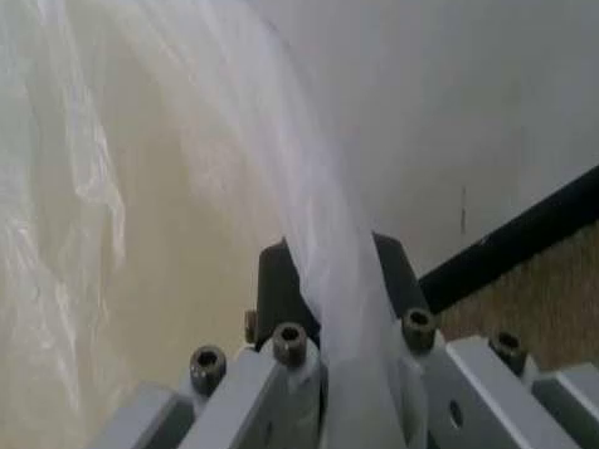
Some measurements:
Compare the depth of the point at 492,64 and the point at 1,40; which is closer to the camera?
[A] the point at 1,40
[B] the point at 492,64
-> A
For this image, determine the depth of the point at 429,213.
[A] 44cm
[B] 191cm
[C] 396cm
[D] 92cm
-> A
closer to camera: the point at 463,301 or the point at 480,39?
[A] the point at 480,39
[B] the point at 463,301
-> A
